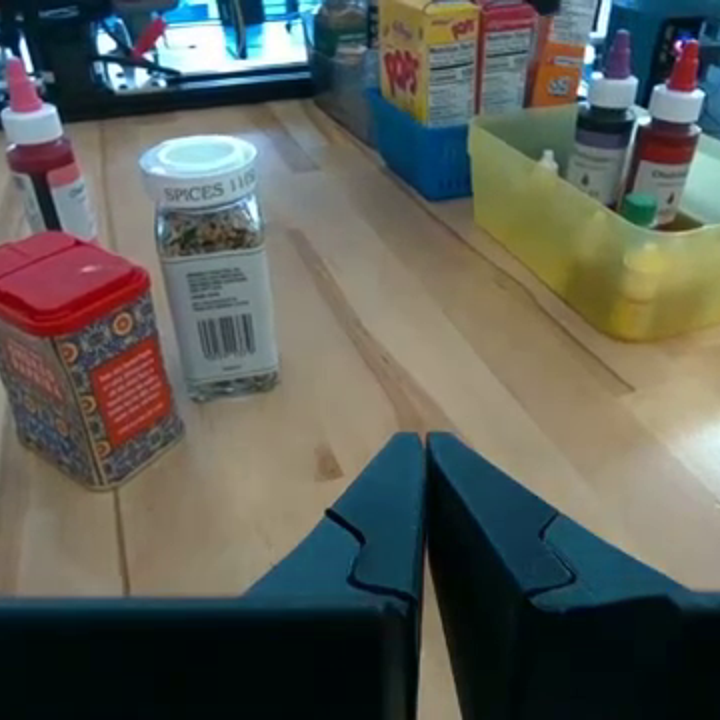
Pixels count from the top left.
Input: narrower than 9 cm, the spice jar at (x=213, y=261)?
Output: Yes
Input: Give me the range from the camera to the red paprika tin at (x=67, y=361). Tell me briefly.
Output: Estimated at 21.9 cm.
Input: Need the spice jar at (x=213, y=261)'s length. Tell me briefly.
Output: Maybe 11.2 cm.
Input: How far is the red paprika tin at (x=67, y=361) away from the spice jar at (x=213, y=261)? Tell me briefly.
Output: Just about 6.8 cm.
